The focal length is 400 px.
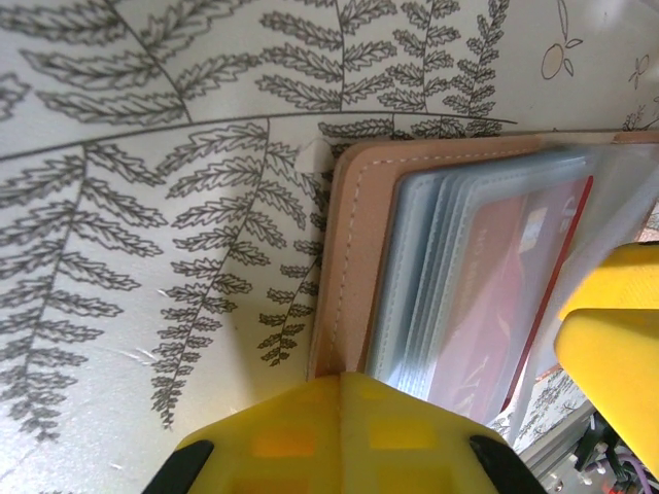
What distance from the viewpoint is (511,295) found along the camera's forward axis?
0.340 feet

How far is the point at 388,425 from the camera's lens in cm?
7.1

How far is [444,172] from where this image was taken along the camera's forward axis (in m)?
0.074

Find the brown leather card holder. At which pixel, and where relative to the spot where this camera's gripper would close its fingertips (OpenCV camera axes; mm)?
[350,256], offset (1, -33, -19)

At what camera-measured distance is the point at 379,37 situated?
0.212 feet

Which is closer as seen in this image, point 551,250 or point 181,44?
point 181,44

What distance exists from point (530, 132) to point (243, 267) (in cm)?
8.0

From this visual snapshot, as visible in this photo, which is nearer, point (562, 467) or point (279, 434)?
point (279, 434)

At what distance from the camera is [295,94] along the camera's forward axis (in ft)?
0.198

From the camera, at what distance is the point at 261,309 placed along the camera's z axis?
0.074 meters

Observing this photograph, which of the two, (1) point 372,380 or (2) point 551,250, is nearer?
(1) point 372,380

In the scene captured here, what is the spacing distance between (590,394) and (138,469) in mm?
106

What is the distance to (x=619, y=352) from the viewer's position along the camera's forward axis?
93 mm

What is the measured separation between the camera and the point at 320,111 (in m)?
0.064

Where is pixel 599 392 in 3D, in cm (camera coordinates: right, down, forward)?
(6.7, 3.6, 9.9)

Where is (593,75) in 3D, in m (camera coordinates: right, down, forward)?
(0.071, -0.047, 0.108)

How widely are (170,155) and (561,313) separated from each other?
0.434 ft

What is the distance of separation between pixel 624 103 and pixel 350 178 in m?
0.112
